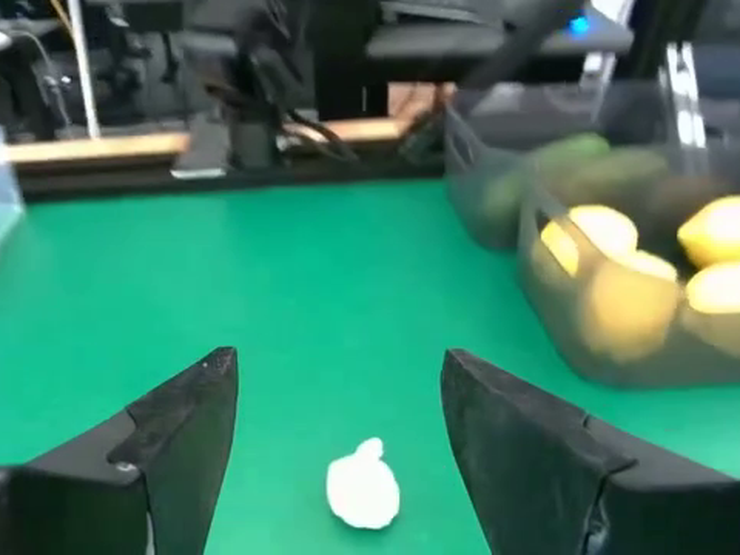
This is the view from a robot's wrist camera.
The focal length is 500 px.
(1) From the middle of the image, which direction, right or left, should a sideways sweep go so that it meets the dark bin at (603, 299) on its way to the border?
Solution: Right
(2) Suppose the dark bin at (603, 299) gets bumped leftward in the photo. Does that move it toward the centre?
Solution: Yes
